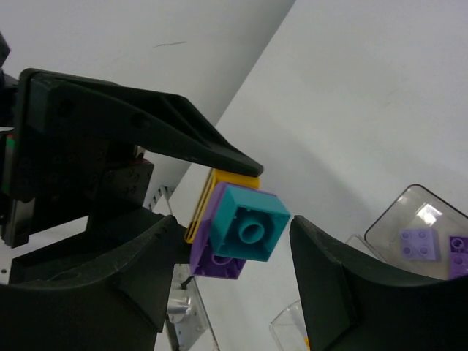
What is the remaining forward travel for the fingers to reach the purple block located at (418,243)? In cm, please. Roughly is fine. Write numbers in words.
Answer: Six centimetres
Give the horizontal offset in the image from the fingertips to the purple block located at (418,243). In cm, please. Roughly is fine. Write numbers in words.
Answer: Nineteen centimetres to the right
